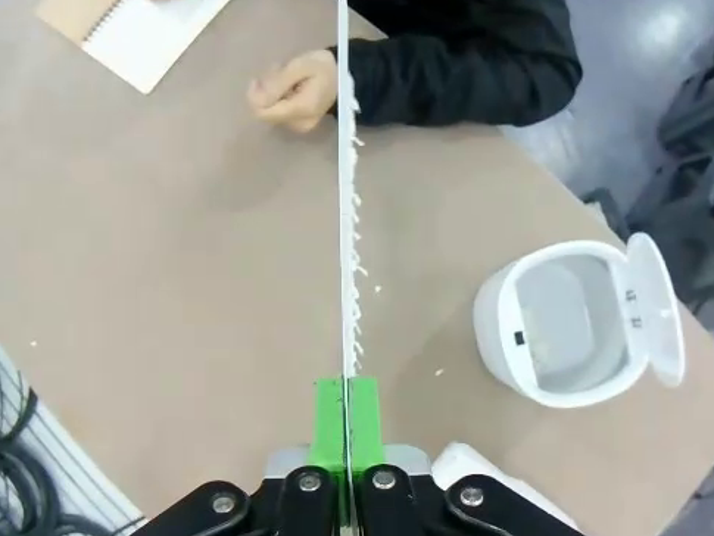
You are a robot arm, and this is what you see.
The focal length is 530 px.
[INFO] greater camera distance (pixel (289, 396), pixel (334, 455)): Pixel (289, 396)
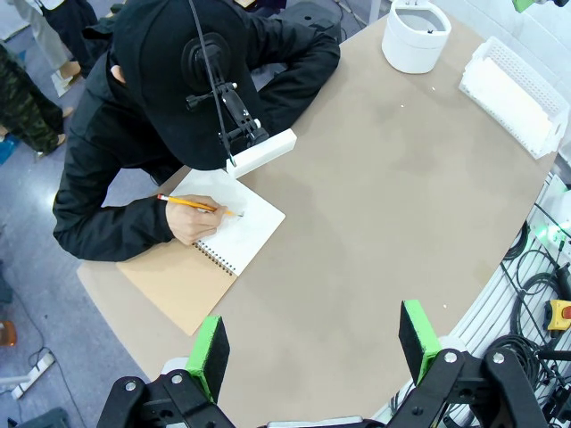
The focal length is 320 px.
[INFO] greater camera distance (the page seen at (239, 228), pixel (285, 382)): The page seen at (239, 228)
